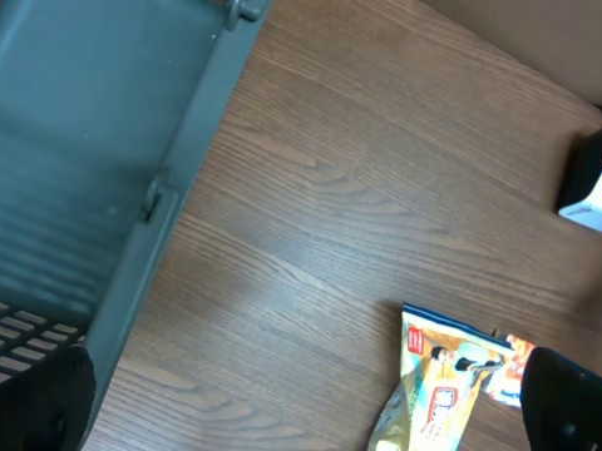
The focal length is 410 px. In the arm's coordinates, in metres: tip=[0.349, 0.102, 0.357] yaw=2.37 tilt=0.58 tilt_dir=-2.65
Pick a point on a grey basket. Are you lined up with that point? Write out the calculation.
Grey basket: at (48, 188)
Spot straight below the gripper: (235, 287)
Offset right in the picture ≈ -0.197 m
Offset up in the picture ≈ 0.104 m
Picture right, in the arm's axes = (cos(yaw), sin(yaw)) = (cos(2.37), sin(2.37)) = (-0.717, 0.697)
Picture up, in the arm's axes = (-sin(yaw), cos(yaw)) = (-0.697, -0.717)
Move = offset right × picture right + offset up × picture up = -0.197 × (-0.717, 0.697) + 0.104 × (-0.697, -0.717) = (0.069, -0.212) m
Target = tip + move = (0.349, 0.102) + (0.069, -0.212) = (0.418, -0.110) m
Distance to move = √(0.069² + (-0.212)²) = 0.223 m
Lined up (within 0.02 m)? 0.223 ≥ 0.02, so no
